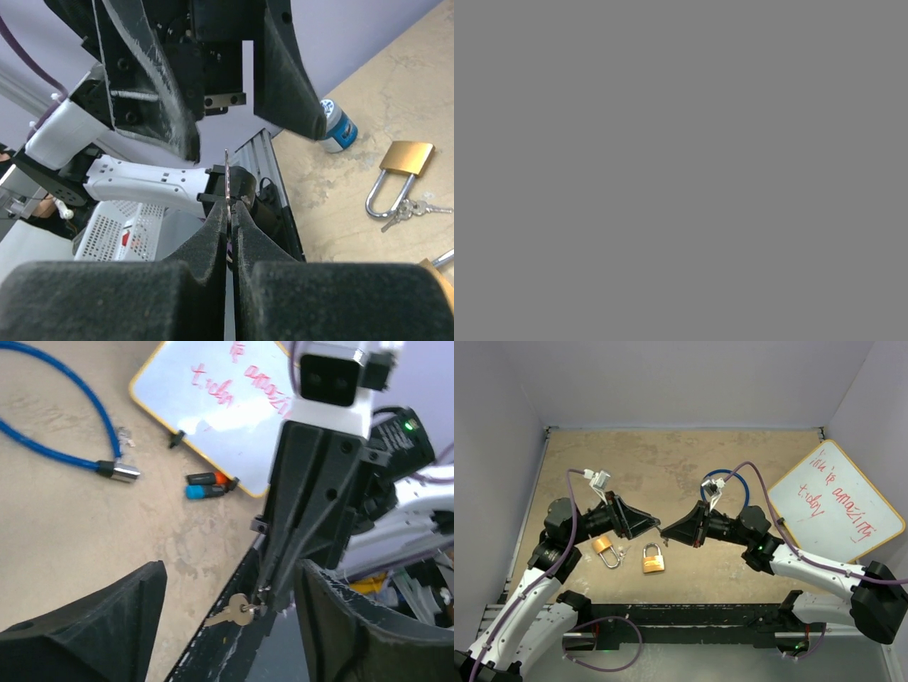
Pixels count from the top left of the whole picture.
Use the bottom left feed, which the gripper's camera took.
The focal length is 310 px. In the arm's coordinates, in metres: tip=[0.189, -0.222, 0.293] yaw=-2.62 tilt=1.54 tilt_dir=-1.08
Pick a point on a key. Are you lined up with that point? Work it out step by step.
Key: at (233, 611)
Where the gripper would land if lowered vertically: (36, 668)
Offset right in the picture ≈ 0.038 m
Offset up in the picture ≈ -0.001 m
Picture right, in the arm's axes = (cos(yaw), sin(yaw)) = (cos(-2.62), sin(-2.62)) = (-0.867, -0.498)
Picture up, in the arm's axes = (-sin(yaw), cos(yaw)) = (0.498, -0.867)
Move = offset right * picture right + offset up * picture up = 0.038 * (-0.867, -0.498) + (-0.001) * (0.498, -0.867) = (-0.033, -0.018) m
Target = tip + move = (0.189, -0.222) + (-0.033, -0.018) = (0.156, -0.240) m
Distance to move = sqrt((-0.033)^2 + (-0.018)^2) = 0.038 m
Lined up (within 0.02 m)? 0.038 >= 0.02, so no
